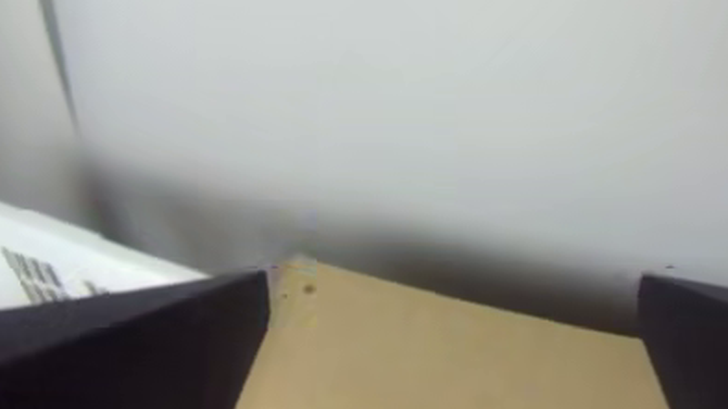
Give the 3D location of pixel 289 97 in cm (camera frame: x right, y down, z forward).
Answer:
(-6.7, -9.4, 56.2)

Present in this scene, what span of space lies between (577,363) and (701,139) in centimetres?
19.2

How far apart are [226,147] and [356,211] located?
14.8 centimetres

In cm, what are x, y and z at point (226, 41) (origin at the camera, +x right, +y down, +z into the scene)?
(-12.5, -14.2, 54.9)

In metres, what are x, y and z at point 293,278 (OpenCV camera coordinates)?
(-0.056, 0.059, 0.504)

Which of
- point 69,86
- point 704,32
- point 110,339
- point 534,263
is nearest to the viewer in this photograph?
point 110,339

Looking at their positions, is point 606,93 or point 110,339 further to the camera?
point 606,93

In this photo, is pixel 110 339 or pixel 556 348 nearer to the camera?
pixel 110 339

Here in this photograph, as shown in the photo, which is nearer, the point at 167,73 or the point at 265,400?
the point at 265,400

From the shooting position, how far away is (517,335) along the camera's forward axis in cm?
46.1

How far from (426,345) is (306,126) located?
0.757 ft

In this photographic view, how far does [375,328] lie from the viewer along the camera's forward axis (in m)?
0.470

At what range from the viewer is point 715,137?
16.61 inches

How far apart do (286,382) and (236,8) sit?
0.306 m

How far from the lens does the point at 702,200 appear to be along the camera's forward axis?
1.516 ft

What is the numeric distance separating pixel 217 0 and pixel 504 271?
0.363 metres

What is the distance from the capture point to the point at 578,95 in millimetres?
447

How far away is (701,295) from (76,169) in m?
0.836

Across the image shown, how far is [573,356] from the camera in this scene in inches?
17.57

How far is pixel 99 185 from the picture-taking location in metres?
0.800

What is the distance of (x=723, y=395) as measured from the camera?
77mm

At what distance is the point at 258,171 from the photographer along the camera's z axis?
0.645m

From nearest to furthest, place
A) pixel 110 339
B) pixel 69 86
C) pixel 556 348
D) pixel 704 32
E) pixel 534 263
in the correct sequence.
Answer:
pixel 110 339 → pixel 704 32 → pixel 556 348 → pixel 534 263 → pixel 69 86
